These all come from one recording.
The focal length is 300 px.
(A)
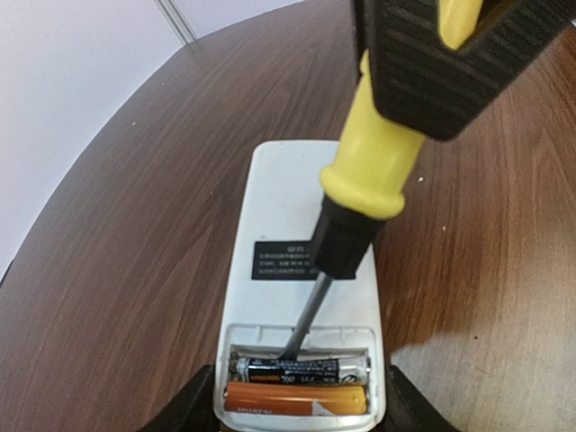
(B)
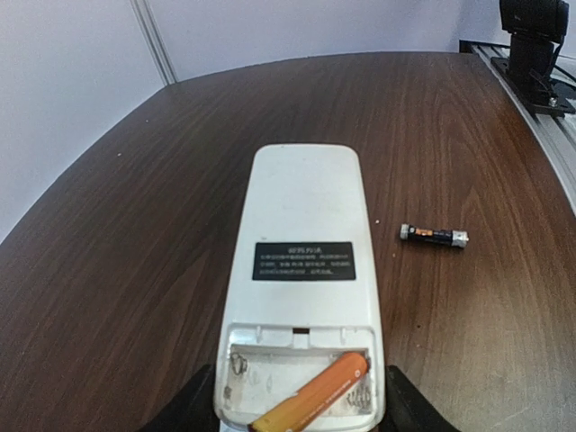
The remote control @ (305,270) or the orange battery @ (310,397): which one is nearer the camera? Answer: the orange battery
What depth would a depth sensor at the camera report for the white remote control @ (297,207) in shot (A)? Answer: 124 mm
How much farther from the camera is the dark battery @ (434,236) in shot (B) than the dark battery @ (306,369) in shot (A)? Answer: 84 mm
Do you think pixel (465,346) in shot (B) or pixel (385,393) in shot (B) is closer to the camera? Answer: pixel (385,393) in shot (B)
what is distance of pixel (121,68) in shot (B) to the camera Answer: 560 mm
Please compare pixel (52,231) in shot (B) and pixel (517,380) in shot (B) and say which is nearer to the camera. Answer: pixel (517,380) in shot (B)
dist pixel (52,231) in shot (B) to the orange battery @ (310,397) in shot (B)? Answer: 390 mm
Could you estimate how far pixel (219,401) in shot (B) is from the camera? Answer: 80 mm
